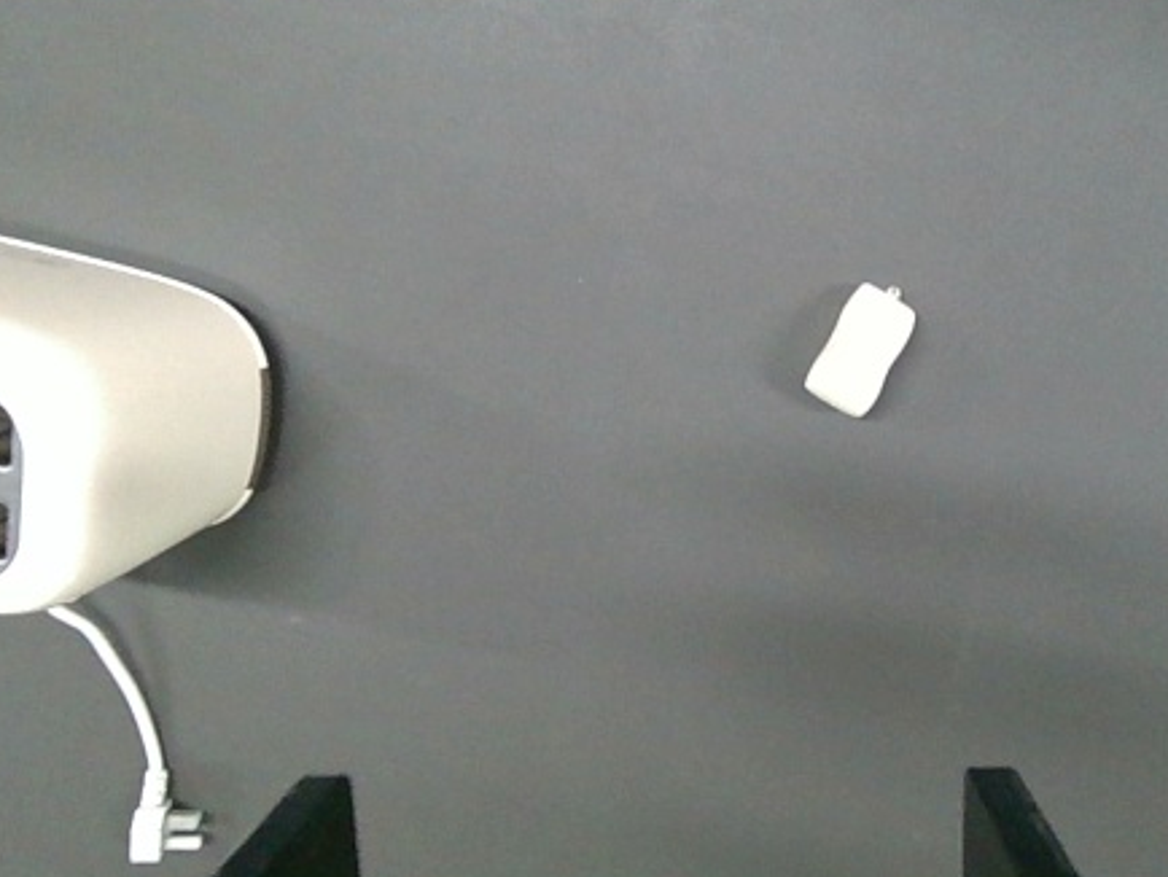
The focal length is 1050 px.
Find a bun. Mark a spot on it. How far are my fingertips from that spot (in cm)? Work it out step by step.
Where the fingertips would meet: at (664, 838), depth ≈ 16.4 cm
Bun: at (857, 356), depth ≈ 52.6 cm
Forward = object depth - fingertip depth = 52.6 - 16.4 = 36.2 cm
Right of the fingertips ≈ 7.4 cm
Down from the fingertips ≈ -10.7 cm
Straight-line distance = √(forward² + right² + down²) = √(36.2² + 7.4² + (-10.7)²) = 38.5 cm
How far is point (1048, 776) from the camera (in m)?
0.601
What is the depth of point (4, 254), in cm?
52.6
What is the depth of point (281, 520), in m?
0.594
